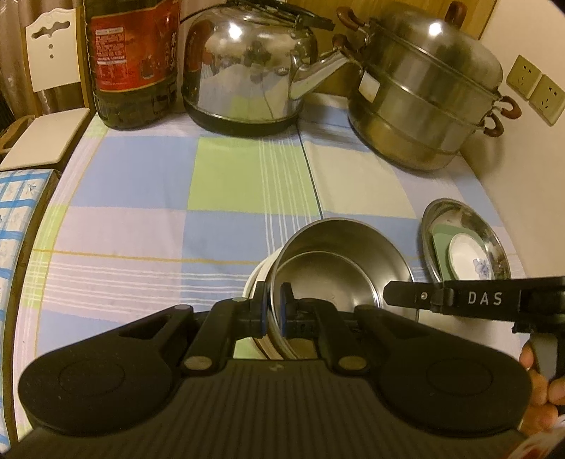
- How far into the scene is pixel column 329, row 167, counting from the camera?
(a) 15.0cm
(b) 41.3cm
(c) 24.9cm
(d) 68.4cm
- b
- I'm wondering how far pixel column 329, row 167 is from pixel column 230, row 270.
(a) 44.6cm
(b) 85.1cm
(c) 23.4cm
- c
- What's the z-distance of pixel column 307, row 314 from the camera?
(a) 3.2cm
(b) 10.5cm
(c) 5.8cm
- b
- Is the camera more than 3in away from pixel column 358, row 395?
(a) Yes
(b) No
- b
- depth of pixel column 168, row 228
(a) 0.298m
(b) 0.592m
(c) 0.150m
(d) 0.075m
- a
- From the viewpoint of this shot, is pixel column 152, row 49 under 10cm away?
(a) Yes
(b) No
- b
